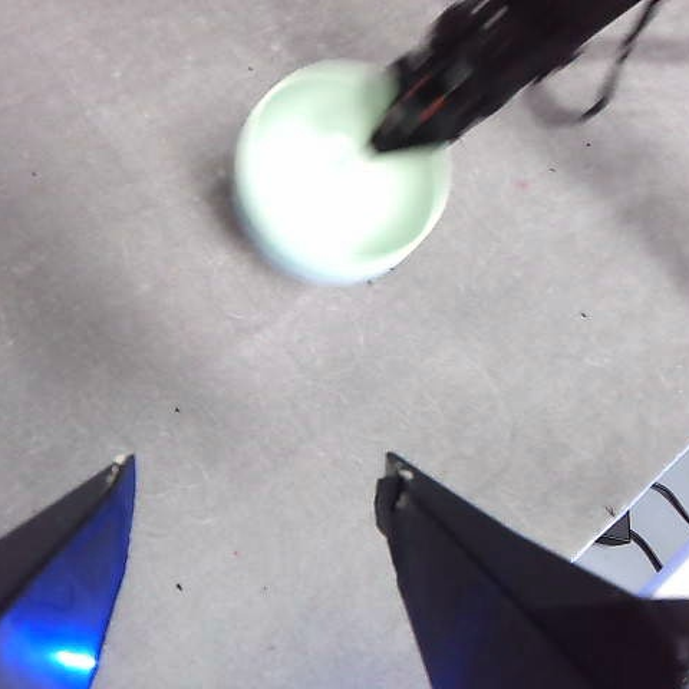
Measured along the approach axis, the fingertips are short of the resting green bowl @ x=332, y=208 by 37.6cm.
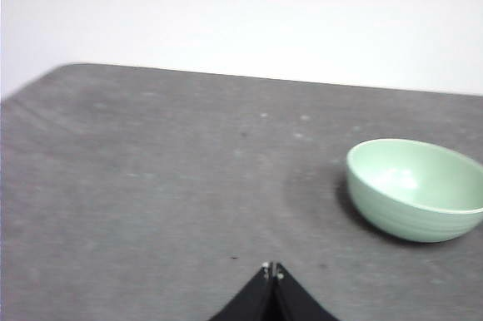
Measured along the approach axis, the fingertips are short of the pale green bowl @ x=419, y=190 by 26.3cm.
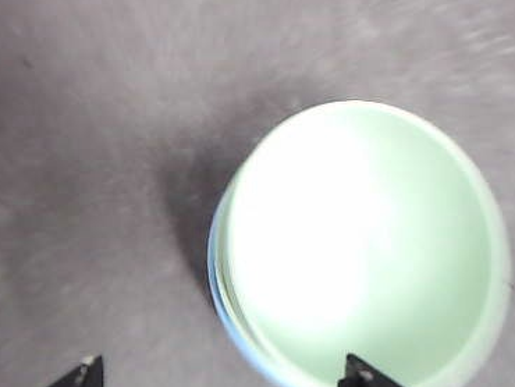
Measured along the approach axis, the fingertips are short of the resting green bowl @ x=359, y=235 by 22.5cm.
